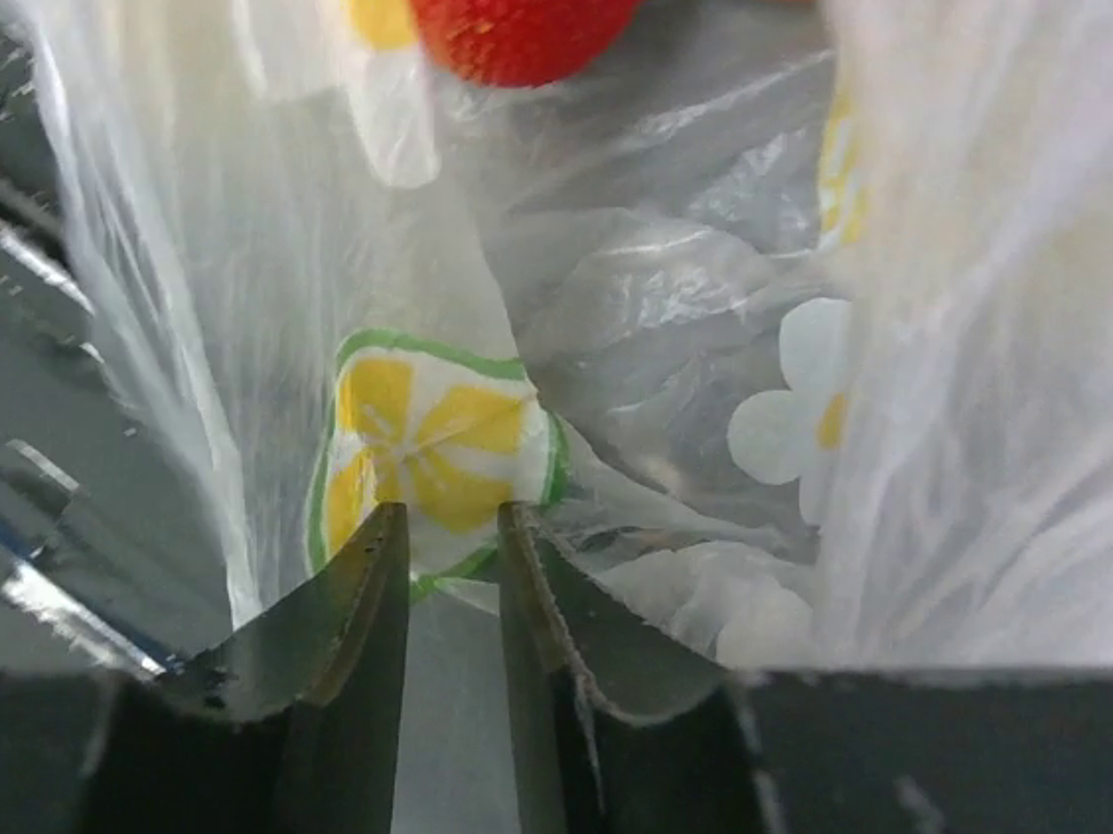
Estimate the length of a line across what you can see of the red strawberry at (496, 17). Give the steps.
Real size ≈ 3.4 cm
Edges: (417, 17), (630, 17)
Size in the image = 630 - 417 = 213 px
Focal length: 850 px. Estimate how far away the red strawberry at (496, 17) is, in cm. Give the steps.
Depth = focal length * real size / size in the image = 850 * 3.4 / 213 = 13.6 cm
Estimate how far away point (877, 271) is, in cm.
13.9
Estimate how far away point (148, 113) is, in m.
0.16
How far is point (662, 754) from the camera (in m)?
0.04
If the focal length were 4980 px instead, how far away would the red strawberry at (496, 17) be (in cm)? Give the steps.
Depth = focal length * real size / size in the image = 4980 * 3.4 / 213 = 79.5 cm
